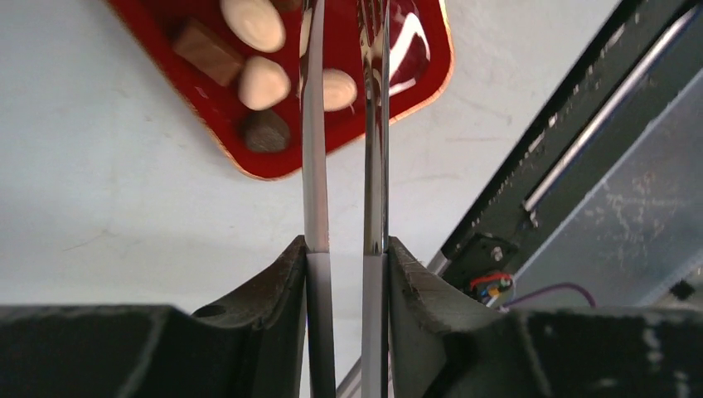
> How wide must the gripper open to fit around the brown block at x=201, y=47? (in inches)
The brown block at x=201, y=47: about 0.8 inches.
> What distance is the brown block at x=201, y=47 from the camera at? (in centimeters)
Roughly 20.0 centimeters.
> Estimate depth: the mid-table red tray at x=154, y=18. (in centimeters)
It's about 19.8 centimeters away.
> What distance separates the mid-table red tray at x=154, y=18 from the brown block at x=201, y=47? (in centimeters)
Approximately 3.0 centimeters.
